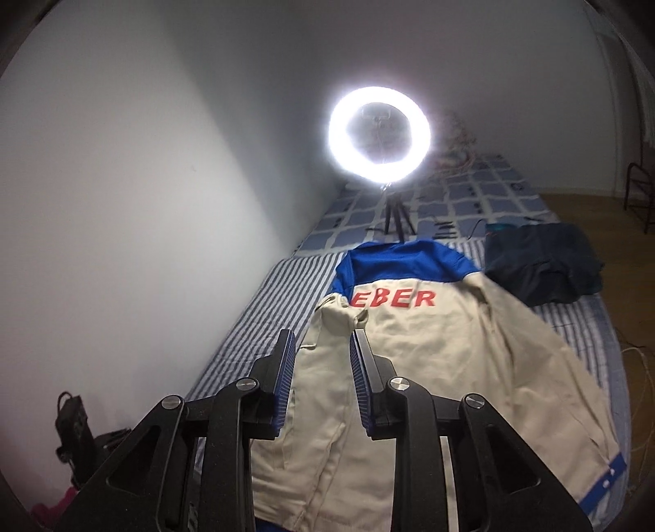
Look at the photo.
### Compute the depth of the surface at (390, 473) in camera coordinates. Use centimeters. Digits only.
26.2

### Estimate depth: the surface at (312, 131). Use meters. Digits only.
1.168

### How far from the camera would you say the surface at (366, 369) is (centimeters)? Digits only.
9.0

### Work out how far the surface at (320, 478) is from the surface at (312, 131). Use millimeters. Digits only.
1364

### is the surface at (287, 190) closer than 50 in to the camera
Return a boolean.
True

